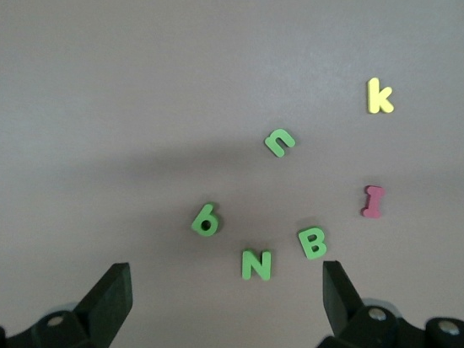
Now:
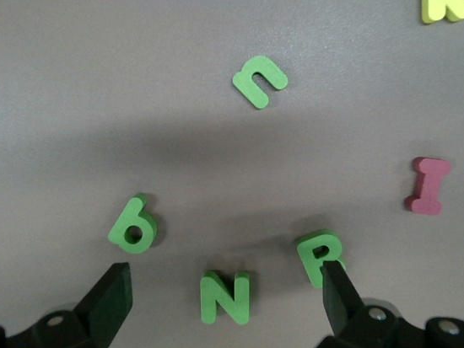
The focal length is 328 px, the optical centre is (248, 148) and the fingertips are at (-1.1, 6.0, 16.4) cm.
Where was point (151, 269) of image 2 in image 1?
[213, 246]
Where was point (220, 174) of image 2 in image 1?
[256, 192]
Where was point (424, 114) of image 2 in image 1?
[370, 161]
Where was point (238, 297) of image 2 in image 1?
[264, 264]
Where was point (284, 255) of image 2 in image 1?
[291, 240]
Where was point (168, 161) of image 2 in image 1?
[226, 184]
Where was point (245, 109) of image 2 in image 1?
[271, 157]
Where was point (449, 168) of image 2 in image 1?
[384, 192]
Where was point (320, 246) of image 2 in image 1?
[312, 234]
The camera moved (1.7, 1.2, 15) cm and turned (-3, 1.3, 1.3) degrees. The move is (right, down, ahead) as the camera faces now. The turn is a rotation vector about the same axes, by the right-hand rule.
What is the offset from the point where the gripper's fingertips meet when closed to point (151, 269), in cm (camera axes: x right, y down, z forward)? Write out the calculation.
Match in image 1: (213, 246)
Lens distortion: small
Without the rotation = (213, 246) rotated by (3, -1.3, -1.3) degrees = (208, 229)
Shift in x = 208 - 151 = 57 px
Pixels from centre = 208 - 248 = -40 px
Depth = (focal length * move right - pixels from centre * move ahead) / shift = (328 * 1.7 - (-40) * 15) / 57 = (557.6 - (-600)) / 57 = 1157.6 / 57 = 20.3 cm
Right of the camera = (x - centre x) * depth / focal length = (151 - 248) * 20.3 / 328 = -6.0 cm
Down from the camera = (y - centre y) * depth / focal length = (269 - 148) * 20.3 / 328 = 7.5 cm
Offset = (right, down, depth) - fingertips = (-6.0, 7.5, 20.3) - (-1.1, 6.0, 16.4) = (-4.9, 1.5, 3.9) cm
Between the fingers? no
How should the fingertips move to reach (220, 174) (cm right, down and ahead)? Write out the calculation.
Match in image 1: (256, 192)
Lens distortion: small
Without the rotation = (256, 192) rotated by (3, -1.3, -1.3) degrees = (249, 175)
Shift in x = 249 - 220 = 29 px
Pixels from centre = 249 - 248 = 1 px
Depth = (focal length * move right - pixels from centre * move ahead) / shift = (328 * 1.7 - 1 * 15) / 29 = (557.6 - 15) / 29 = 542.6 / 29 = 18.7 cm
Right of the camera = (x - centre x) * depth / focal length = (220 - 248) * 18.7 / 328 = -1.6 cm
Down from the camera = (y - centre y) * depth / focal length = (174 - 148) * 18.7 / 328 = 1.5 cm
Offset = (right, down, depth) - fingertips = (-1.6, 1.5, 18.7) - (-1.1, 6.0, 16.4) = (-0.5, -4.5, 2.3) cm
Between the fingers? no
